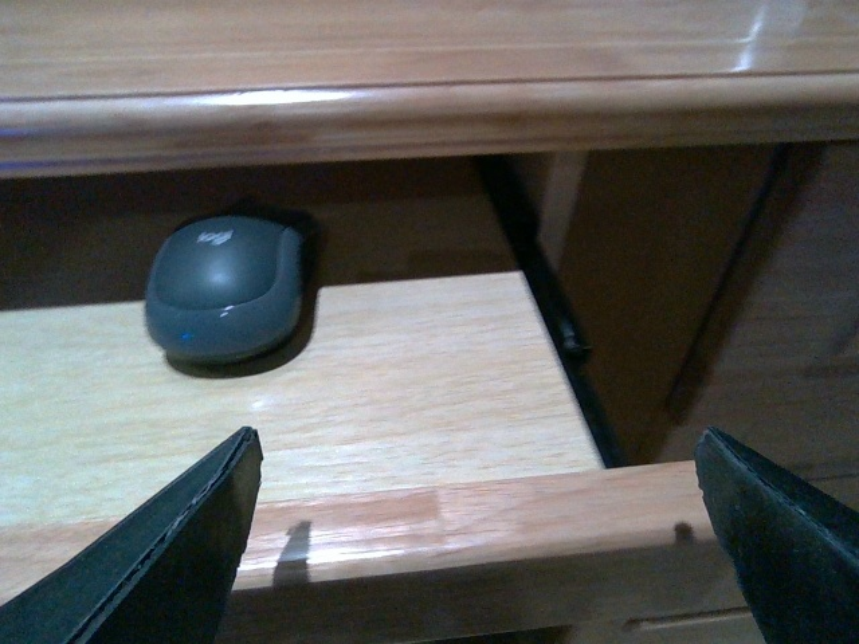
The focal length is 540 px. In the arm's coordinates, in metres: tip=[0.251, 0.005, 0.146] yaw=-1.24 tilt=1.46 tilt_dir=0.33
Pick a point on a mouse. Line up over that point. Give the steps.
Mouse: pixel (227, 306)
Spot straight below the gripper: (466, 560)
Gap right in the image ≈ -0.076 m
Gap up in the image ≈ 0.079 m
Image right, in the arm's axes = (cos(yaw), sin(yaw)) = (cos(-1.24), sin(-1.24)) = (0.325, -0.946)
Image up, in the arm's axes = (-sin(yaw), cos(yaw)) = (0.946, 0.325)
Move = gap right × image right + gap up × image up = -0.076 × (0.325, -0.946) + 0.079 × (0.946, 0.325) = (0.050, 0.098) m
Goal = tip + move = (0.251, 0.005) + (0.050, 0.098) = (0.301, 0.103) m
Length of the move = √(0.050² + 0.098²) = 0.110 m
Lined up already (within 0.02 m)? 0.110 ≥ 0.02, so no
